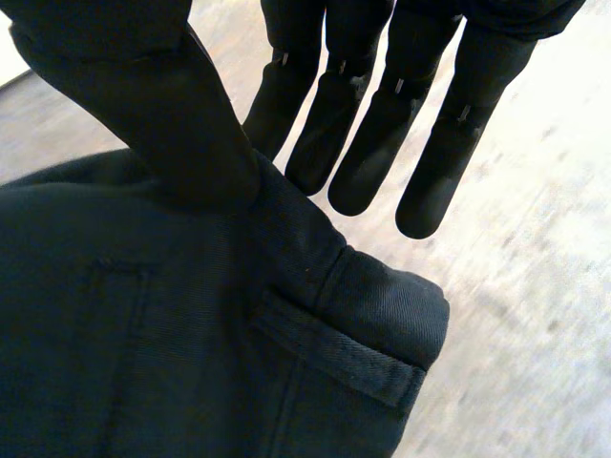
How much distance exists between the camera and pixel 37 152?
0.631 m
